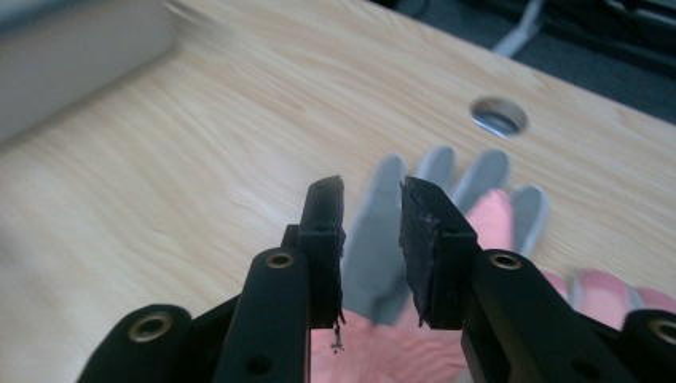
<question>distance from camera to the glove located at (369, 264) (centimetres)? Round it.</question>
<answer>19 cm.</answer>
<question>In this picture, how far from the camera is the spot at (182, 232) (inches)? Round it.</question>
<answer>9 in.</answer>
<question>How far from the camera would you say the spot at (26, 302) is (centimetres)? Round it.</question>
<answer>21 cm.</answer>
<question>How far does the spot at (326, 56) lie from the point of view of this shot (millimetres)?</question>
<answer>354 mm.</answer>
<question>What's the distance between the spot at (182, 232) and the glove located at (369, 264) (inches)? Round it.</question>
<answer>5 in.</answer>
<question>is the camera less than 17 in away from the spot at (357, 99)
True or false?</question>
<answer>True.</answer>
